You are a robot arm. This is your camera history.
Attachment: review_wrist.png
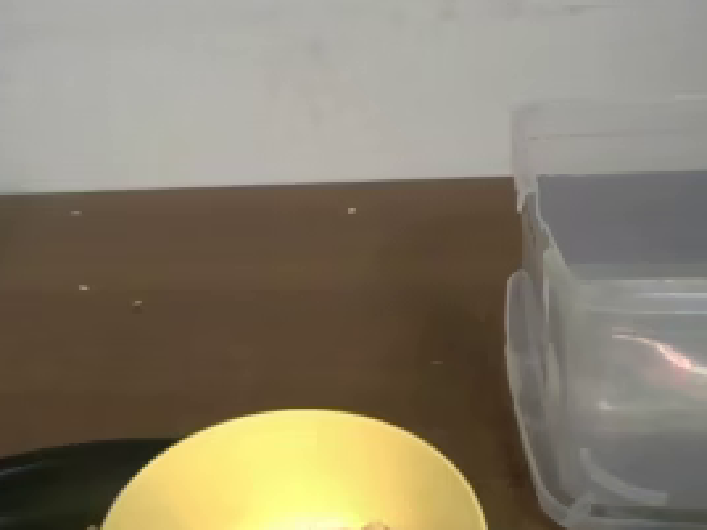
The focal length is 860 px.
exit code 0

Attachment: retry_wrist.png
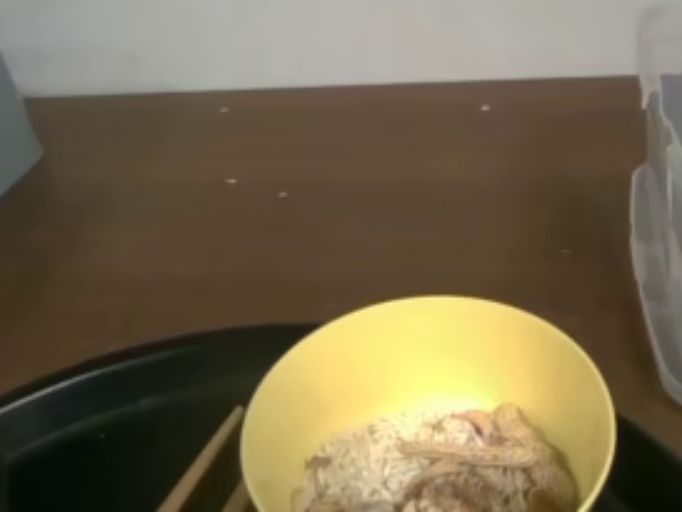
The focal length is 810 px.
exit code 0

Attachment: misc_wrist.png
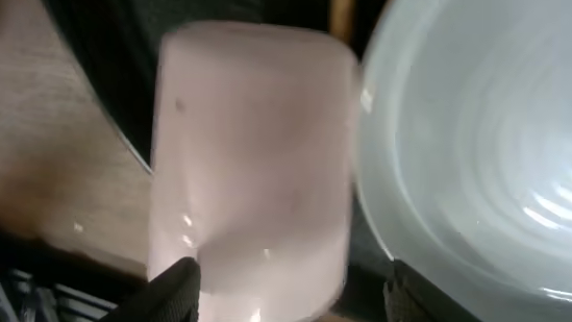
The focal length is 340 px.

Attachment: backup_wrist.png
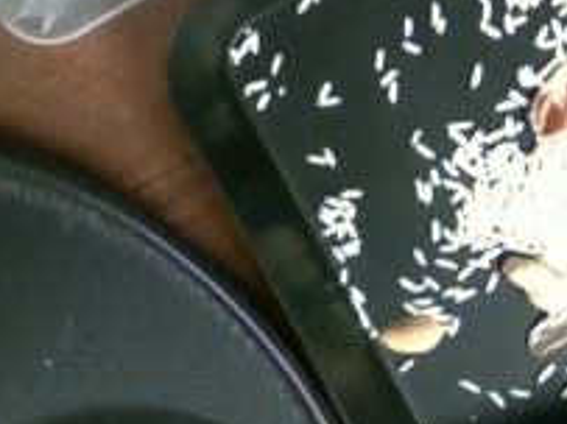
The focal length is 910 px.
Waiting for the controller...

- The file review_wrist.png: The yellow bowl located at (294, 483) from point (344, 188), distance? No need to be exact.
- Close to 35 cm.
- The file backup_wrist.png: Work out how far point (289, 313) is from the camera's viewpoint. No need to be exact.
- Looks like 29 cm.
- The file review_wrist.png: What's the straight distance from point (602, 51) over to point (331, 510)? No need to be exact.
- Around 40 cm.
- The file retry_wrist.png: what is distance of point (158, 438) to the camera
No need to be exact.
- Estimated at 35 cm.
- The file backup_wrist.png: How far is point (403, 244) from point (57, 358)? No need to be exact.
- About 13 cm, straight-line.
